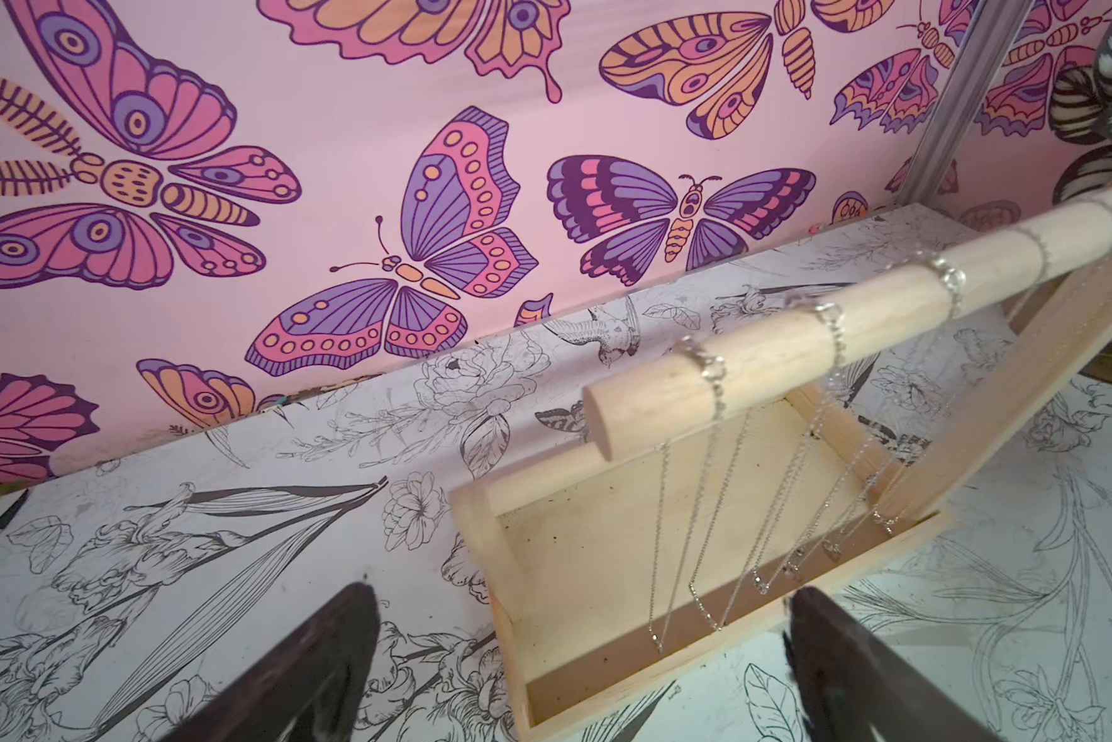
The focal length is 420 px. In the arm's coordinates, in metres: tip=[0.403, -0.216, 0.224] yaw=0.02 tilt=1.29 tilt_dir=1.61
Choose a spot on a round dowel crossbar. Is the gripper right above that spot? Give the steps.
Round dowel crossbar: pixel (770, 346)
Spot straight below the gripper: below the picture
Error right in the picture ~ 0.046 m
Error up in the picture ~ 0.042 m
Picture right, in the arm's axes = (cos(yaw), sin(yaw)) = (cos(0.02), sin(0.02)) = (1.000, 0.020)
Picture up, in the arm's axes = (-sin(yaw), cos(yaw)) = (-0.020, 1.000)
Move = error right * picture right + error up * picture up = 0.046 * (1.000, 0.020) + 0.042 * (-0.020, 1.000) = (0.045, 0.043) m
Target = tip + move = (0.403, -0.216) + (0.045, 0.043) = (0.448, -0.173) m
Distance to move = sqrt(0.045**2 + 0.043**2) = 0.062 m
Lined up (within 0.02 m)? 0.062 >= 0.02, so no
